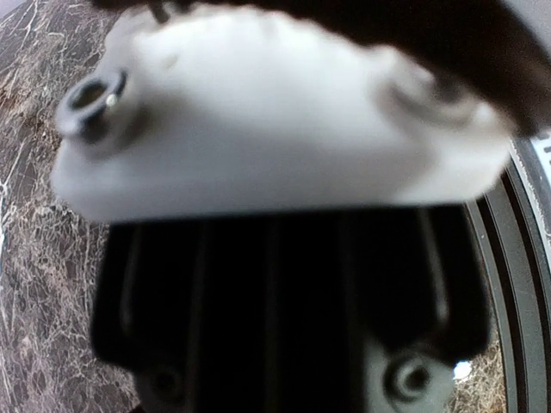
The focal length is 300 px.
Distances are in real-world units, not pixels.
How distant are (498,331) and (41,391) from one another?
0.972 ft

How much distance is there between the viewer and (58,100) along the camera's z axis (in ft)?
0.658

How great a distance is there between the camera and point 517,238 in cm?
14.1

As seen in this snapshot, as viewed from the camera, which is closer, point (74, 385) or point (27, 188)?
point (74, 385)

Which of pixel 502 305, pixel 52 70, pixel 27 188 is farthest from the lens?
pixel 52 70

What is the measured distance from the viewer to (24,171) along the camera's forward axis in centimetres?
18.2

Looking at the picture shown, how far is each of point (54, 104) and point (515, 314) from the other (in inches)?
14.89

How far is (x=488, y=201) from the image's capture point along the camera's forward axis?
5.91 inches

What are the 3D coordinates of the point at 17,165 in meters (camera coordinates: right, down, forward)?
(-0.212, -0.036, 0.185)

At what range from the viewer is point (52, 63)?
0.720 ft

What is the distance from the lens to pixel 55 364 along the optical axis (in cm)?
13.9

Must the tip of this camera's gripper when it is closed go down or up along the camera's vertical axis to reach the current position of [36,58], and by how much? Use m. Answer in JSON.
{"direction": "up", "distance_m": 0.219}

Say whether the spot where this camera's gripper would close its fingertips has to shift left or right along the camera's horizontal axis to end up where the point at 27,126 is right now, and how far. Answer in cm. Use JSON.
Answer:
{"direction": "left", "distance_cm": 21.9}

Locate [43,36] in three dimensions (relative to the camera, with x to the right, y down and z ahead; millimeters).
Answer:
(-270, -206, 241)

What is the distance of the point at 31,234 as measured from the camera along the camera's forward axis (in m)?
0.166

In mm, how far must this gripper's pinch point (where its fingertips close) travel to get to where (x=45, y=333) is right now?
162

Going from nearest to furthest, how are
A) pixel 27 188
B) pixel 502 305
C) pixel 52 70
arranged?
1. pixel 502 305
2. pixel 27 188
3. pixel 52 70

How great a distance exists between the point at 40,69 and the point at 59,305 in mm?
242

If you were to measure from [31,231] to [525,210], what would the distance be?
0.345 meters

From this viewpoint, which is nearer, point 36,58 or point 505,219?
point 505,219

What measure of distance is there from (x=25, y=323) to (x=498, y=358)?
1.012 feet

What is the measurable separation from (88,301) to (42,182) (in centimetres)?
10.1

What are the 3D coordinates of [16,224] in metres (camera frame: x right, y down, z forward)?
(-0.193, 0.013, 0.169)

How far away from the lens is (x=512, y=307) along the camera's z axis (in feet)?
0.427

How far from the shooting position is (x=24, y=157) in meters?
0.187

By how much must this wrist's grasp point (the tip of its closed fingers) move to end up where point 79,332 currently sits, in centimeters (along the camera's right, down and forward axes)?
(-11.8, 2.2, 5.2)
